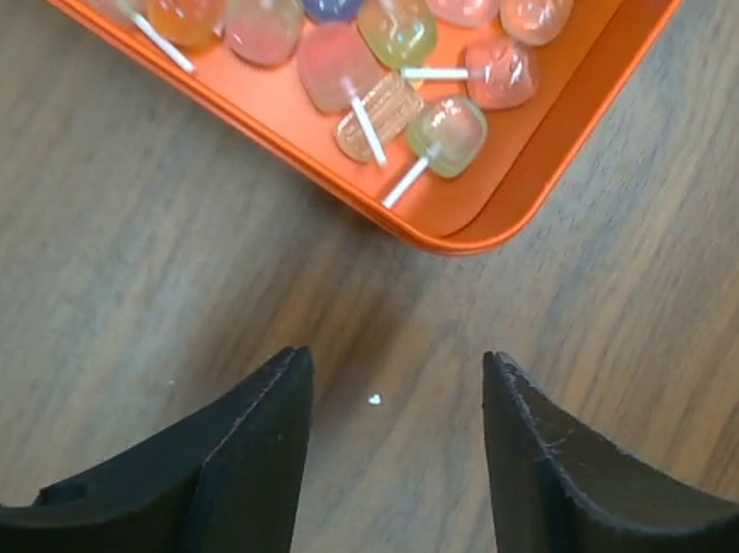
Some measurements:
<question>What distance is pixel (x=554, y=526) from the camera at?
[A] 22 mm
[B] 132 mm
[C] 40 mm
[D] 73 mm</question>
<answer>D</answer>
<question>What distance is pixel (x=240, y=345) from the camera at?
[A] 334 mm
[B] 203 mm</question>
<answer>B</answer>
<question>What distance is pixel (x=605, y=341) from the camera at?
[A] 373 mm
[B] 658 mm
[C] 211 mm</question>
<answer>C</answer>
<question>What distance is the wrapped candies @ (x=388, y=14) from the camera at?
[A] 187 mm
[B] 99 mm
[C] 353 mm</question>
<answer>A</answer>
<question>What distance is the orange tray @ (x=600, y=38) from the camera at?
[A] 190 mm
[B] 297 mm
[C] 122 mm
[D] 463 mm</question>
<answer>A</answer>
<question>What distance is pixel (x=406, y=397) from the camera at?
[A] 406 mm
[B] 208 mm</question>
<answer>B</answer>
